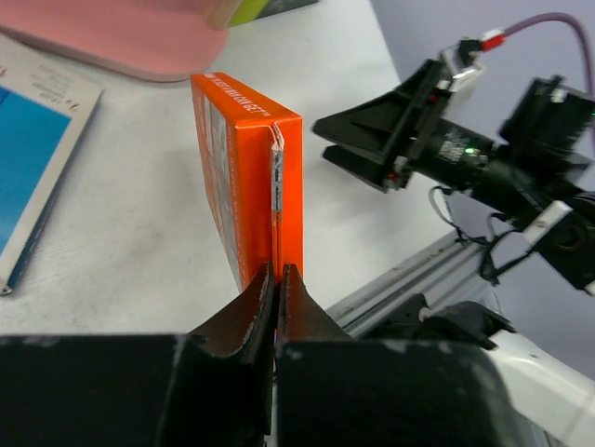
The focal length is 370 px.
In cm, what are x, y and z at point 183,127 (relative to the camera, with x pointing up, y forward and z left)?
(10.8, 39.3, 12.1)

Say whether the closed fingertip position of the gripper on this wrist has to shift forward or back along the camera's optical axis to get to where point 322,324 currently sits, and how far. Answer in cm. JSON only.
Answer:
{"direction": "back", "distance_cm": 6.5}

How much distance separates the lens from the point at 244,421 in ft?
0.207

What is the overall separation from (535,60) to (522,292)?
1.260ft

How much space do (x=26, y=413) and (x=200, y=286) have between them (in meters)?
0.351

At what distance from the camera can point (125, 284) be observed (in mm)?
333

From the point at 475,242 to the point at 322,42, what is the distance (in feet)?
1.440

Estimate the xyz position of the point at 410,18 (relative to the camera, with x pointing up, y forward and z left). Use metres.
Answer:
(0.374, 0.647, -0.206)

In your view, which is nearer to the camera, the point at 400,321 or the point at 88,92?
the point at 88,92

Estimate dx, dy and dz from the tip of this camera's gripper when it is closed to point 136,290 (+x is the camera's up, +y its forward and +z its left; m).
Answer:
(-0.040, 0.187, 0.142)

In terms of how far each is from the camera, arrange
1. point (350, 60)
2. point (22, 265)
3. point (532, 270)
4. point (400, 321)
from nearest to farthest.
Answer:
1. point (22, 265)
2. point (400, 321)
3. point (350, 60)
4. point (532, 270)

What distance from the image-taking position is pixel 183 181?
382 millimetres

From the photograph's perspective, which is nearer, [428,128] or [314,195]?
[428,128]

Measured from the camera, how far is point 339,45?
55.9 cm

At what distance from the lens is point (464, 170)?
0.332 meters

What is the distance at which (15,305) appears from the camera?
28.5 cm

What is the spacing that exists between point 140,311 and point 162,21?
29.0 cm

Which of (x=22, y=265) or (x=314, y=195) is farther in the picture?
(x=314, y=195)

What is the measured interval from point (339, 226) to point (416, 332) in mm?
162

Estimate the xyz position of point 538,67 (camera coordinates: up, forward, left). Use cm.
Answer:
(23.4, 52.8, -35.6)

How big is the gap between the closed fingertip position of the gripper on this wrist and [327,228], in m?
0.332

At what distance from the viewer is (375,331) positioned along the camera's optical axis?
0.480 m

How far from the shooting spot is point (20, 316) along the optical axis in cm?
28.6

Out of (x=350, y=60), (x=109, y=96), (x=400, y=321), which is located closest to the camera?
(x=109, y=96)

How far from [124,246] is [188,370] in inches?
13.21

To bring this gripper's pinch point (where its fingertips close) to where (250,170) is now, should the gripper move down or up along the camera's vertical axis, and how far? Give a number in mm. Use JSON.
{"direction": "up", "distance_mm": 37}

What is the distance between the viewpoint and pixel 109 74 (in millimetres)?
358
